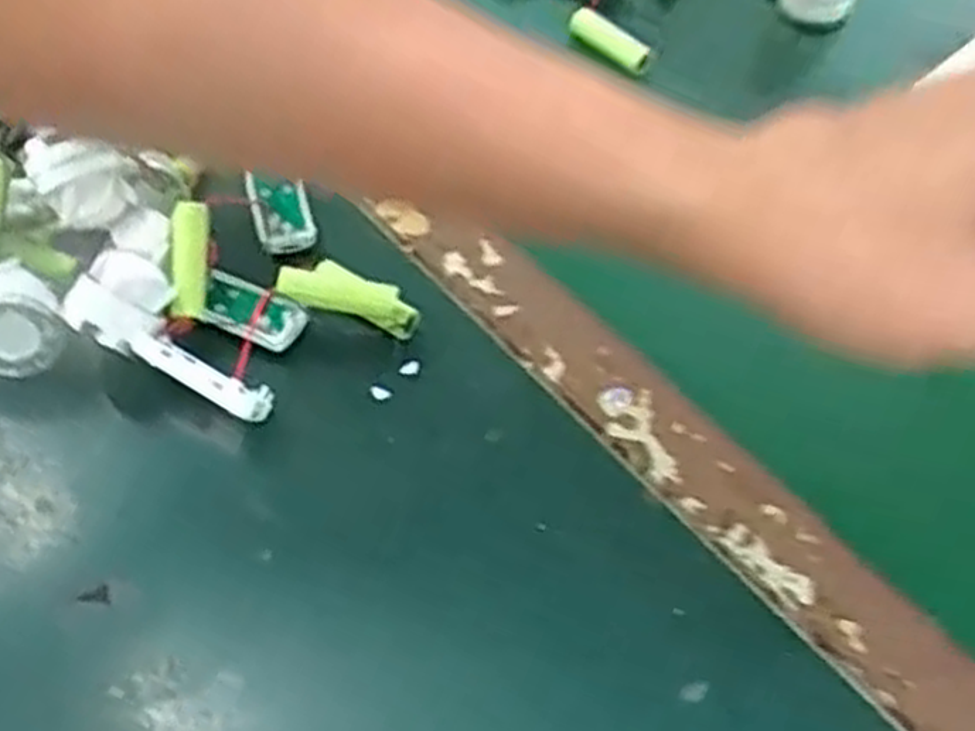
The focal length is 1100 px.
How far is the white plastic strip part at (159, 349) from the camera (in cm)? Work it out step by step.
Edge pixels: (66, 294), (267, 420)
True size ≈ 9.7 cm
Size in the image = √((267 − 66)² + (420 − 294)²) = 237 px
Depth = focal length × true size / size in the image = 1100 × 9.7 / 237 = 45.0 cm
